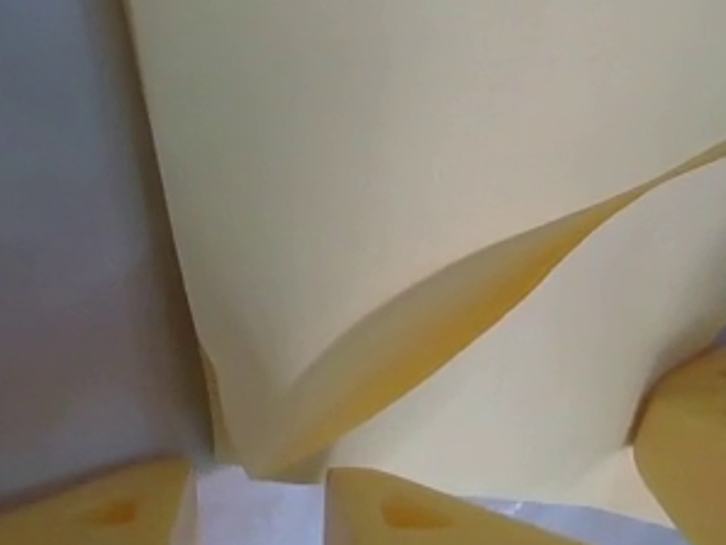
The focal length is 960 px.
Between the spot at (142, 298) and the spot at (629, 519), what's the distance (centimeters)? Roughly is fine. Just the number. 12
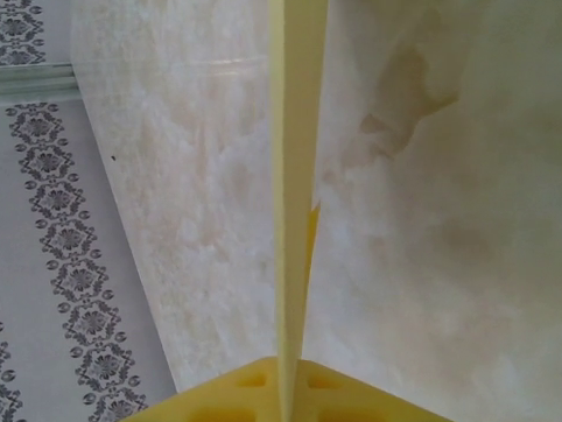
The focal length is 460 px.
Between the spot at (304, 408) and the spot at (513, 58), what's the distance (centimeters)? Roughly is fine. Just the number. 10
